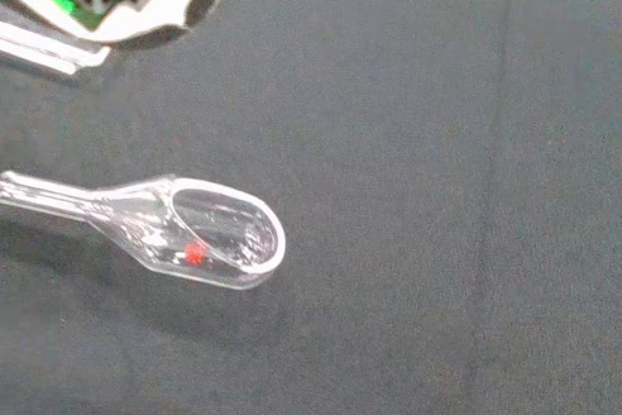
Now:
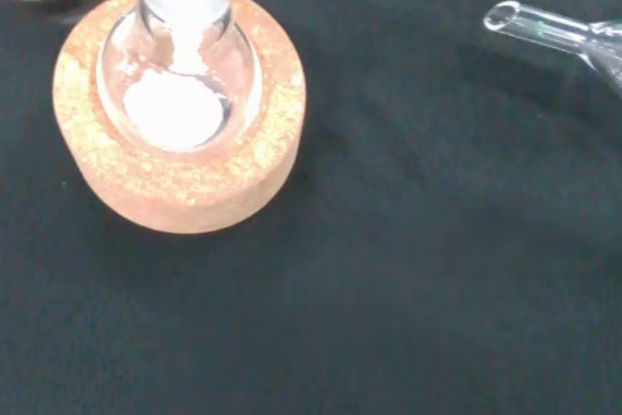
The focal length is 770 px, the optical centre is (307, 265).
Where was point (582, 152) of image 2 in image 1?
[96, 315]
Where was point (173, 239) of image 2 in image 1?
out of view
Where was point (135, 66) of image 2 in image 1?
out of view
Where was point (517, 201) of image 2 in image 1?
[14, 369]
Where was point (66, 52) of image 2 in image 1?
out of view
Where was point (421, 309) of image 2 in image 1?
out of view
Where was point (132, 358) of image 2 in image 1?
out of view
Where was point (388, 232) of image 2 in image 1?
out of view
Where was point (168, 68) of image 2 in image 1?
out of view
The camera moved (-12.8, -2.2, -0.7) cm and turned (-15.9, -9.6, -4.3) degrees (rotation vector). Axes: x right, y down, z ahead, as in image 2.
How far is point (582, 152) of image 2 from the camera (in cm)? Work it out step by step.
In image 1: (96, 315)
Lens distortion: small
With the camera's turn undone = (96, 315) rotated by (15.9, 9.6, 4.3) degrees = (232, 89)
Shift in x = 232 - 582 = -350 px
Pixels from centre = 232 - 307 = -75 px
Depth = (focal length · move right - pixels from centre · move ahead) / shift = (770 · (-12.8) - (-75) · (-0.7)) / (-350) = (-9856 - 52.5) / (-350) = -9908.5 / (-350) = 28.3 cm
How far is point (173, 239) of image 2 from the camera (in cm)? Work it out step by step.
In image 1: out of view, so can't triangulate
Estimated depth ≈ 26.0 cm
